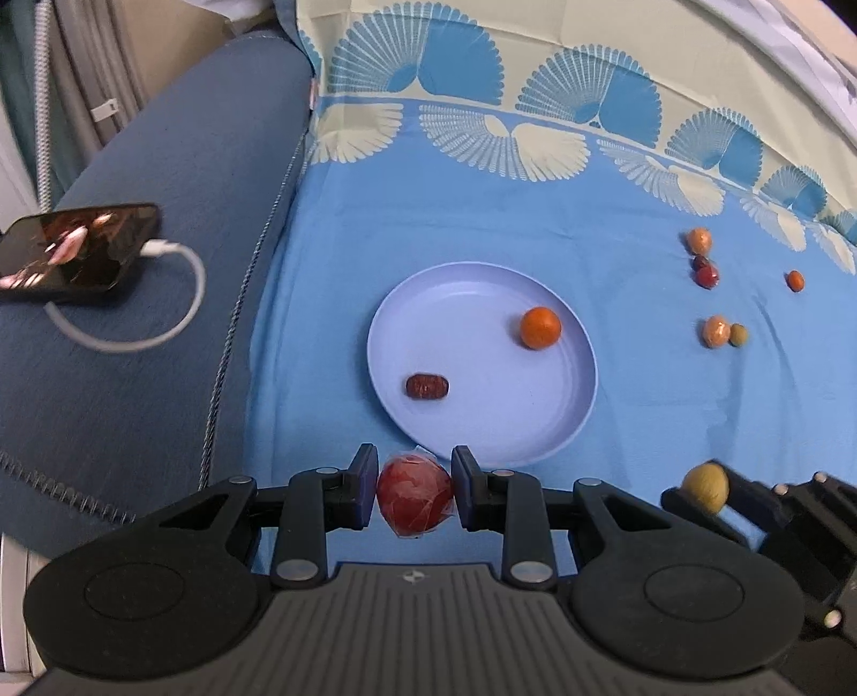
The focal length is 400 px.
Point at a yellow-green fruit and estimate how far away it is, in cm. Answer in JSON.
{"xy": [704, 486], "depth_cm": 14.2}
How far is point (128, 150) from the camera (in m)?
0.246
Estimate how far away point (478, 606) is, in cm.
5.2
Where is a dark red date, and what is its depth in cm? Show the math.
Location: (427, 386)
Edge pixels: (405, 387), (449, 387)
Apparent size = 449 - 405 = 44 px
Real size: about 3.5 cm
Distance = focal length * real size / apparent size = 400 * 3.5 / 44 = 31.8 cm
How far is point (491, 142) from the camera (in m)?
0.526
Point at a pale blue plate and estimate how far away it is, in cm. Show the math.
Location: (536, 428)
Edge pixels: (367, 339), (596, 388)
Apparent size = sqrt((596 - 367)^2 + (388 - 339)^2) = 234 px
Real size: about 19.9 cm
Distance = focal length * real size / apparent size = 400 * 19.9 / 234 = 34.0 cm
